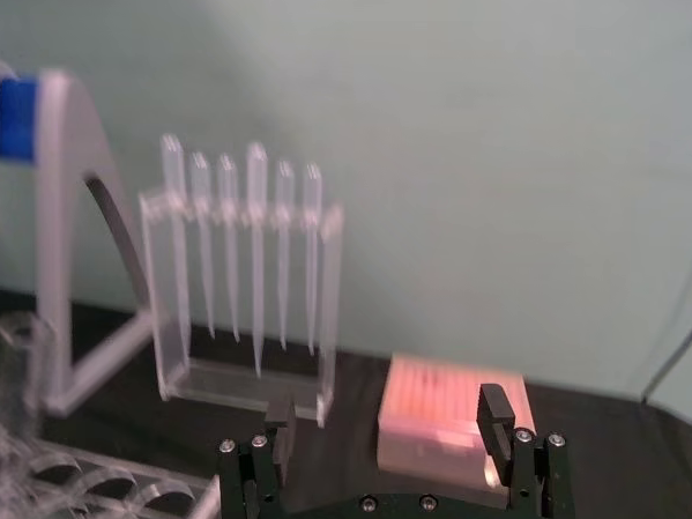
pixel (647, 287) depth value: 29.1 inches
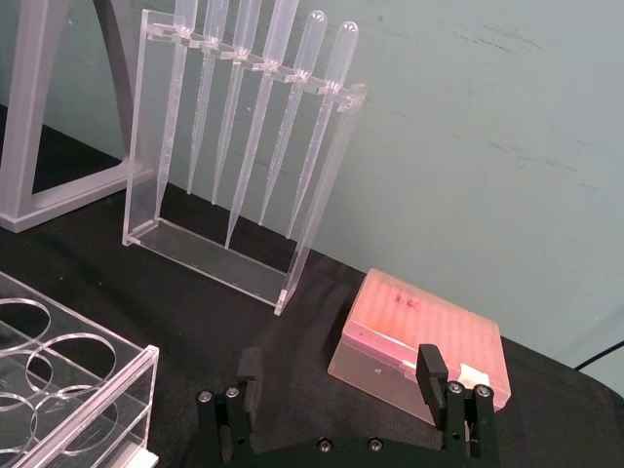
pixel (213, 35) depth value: 10.5 inches
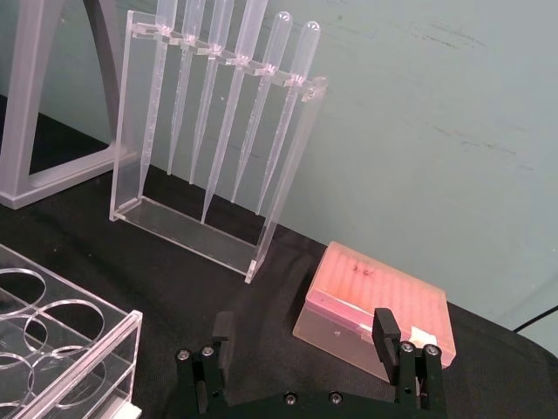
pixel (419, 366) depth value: 5.3 inches
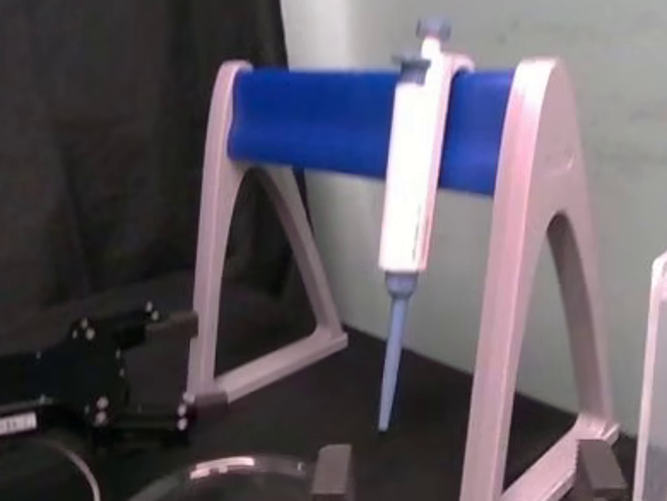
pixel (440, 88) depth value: 14.3 inches
